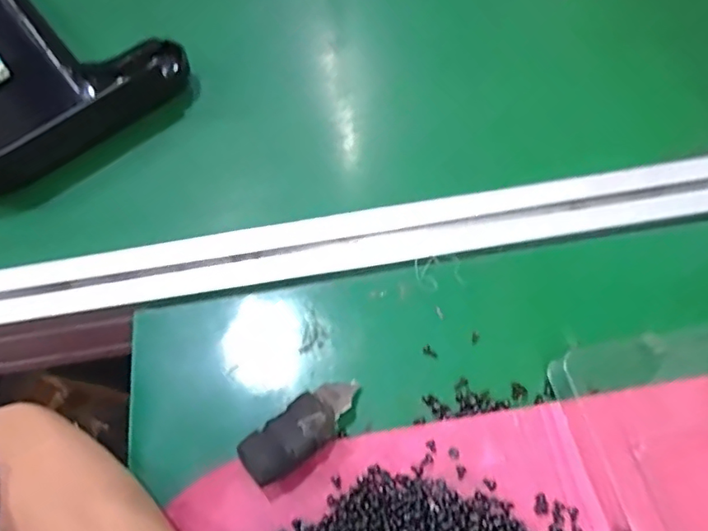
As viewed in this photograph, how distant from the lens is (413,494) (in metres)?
0.29

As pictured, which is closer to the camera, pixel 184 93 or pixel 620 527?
pixel 620 527

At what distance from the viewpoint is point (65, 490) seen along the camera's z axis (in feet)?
0.90

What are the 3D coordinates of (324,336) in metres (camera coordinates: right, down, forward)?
(-0.018, 0.042, 0.349)

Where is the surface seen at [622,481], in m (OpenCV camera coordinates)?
(0.132, 0.106, 0.296)

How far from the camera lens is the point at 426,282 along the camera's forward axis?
35.6 centimetres

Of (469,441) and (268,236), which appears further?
(268,236)

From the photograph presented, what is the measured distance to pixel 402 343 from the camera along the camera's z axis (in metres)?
0.34

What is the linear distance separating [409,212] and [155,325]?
17.8 centimetres

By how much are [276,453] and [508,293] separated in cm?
16.2

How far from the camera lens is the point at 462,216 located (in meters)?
0.39

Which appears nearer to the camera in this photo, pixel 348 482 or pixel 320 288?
pixel 348 482

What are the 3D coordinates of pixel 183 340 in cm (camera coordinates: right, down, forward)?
(-10.4, 4.6, 35.3)

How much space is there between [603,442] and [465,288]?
0.11m

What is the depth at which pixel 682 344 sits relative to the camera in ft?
1.07

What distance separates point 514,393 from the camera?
1.066 ft

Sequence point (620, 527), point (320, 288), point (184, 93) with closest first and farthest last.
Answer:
point (620, 527) < point (320, 288) < point (184, 93)

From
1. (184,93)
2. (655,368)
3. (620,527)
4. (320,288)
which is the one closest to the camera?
(620,527)

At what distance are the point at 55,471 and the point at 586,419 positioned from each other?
270 millimetres

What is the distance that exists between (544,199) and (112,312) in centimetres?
28.8

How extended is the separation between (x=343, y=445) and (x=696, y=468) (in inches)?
6.82

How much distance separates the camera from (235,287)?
1.206ft

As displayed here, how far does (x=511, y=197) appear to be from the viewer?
38.5 centimetres
